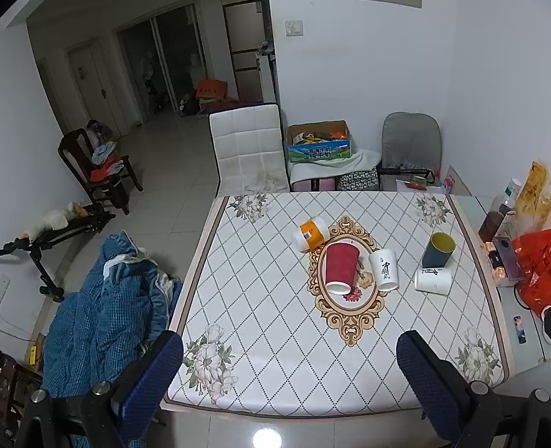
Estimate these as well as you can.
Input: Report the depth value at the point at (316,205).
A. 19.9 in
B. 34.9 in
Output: B. 34.9 in
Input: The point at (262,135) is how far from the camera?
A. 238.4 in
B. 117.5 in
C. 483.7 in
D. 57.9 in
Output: D. 57.9 in
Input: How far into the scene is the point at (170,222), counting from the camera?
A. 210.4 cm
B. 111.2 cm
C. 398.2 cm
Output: A. 210.4 cm
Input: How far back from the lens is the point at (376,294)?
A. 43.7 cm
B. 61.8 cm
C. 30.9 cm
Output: B. 61.8 cm
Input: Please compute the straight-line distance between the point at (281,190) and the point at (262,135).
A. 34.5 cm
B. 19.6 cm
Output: A. 34.5 cm
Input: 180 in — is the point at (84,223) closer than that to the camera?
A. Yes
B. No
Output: A. Yes
